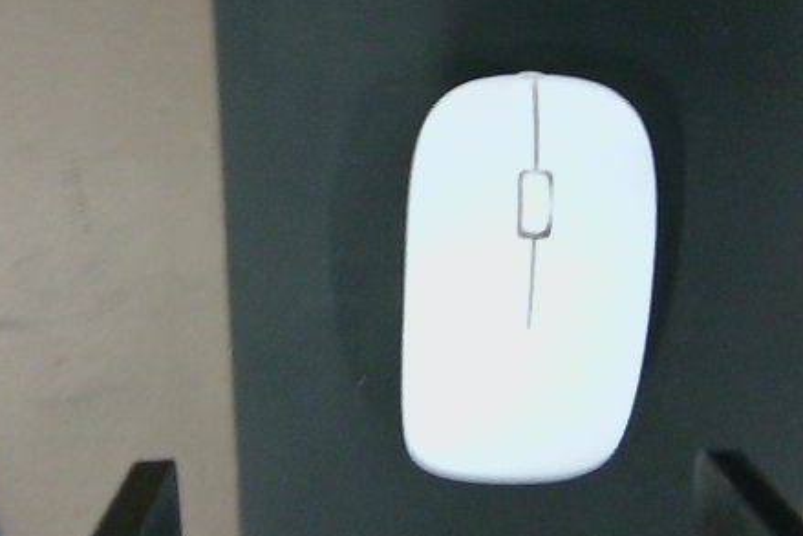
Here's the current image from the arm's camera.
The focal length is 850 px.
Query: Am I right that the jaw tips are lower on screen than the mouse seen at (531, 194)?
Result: Yes.
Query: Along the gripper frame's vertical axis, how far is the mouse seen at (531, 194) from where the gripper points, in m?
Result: The gripper should go 0.048 meters up.
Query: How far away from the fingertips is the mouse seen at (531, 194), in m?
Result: 0.065 meters away.
